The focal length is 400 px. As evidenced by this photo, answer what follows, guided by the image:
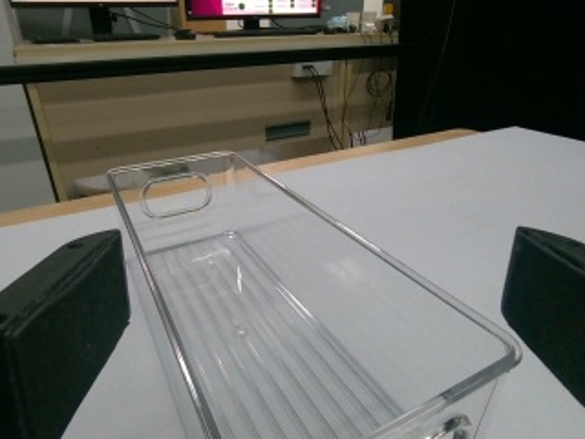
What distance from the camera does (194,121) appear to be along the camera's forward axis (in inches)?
56.89

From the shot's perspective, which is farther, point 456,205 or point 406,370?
point 456,205

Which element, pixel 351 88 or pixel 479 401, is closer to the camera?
pixel 479 401

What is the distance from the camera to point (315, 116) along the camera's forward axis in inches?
66.08

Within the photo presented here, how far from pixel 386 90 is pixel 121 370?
180.4cm

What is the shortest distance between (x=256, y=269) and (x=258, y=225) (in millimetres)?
49

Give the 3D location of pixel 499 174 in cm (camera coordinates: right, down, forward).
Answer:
(24.7, -5.3, 48.3)

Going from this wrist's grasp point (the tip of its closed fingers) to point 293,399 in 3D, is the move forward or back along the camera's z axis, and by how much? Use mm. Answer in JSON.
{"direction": "forward", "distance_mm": 79}

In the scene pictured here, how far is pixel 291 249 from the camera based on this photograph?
0.273 meters

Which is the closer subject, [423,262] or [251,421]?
[251,421]

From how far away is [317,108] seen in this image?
1672 millimetres

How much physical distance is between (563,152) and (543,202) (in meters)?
0.200

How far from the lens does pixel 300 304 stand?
0.259 metres

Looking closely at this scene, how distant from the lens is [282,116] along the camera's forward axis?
1609 millimetres

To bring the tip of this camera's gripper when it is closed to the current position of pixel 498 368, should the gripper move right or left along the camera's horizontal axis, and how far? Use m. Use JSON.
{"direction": "right", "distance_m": 0.057}

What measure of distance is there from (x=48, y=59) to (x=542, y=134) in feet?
4.187

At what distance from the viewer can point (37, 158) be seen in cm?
120.8

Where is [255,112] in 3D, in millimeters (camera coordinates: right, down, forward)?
(-149, -419, 1548)

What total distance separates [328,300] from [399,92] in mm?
1523

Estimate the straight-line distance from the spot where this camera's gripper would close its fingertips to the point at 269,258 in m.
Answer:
0.197

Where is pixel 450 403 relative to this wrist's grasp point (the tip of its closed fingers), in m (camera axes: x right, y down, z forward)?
(0.042, 0.046, 0.004)

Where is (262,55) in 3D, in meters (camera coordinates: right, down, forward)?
(-0.089, -0.474, 1.143)

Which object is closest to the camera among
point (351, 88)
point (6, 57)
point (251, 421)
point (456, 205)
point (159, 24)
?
point (251, 421)

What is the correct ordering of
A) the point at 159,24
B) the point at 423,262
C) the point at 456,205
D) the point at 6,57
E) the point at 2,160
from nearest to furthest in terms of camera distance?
the point at 423,262 < the point at 456,205 < the point at 6,57 < the point at 2,160 < the point at 159,24

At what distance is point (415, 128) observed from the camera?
157.8 cm

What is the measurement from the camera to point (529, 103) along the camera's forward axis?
1.172 meters

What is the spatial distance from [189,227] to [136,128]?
3.753ft
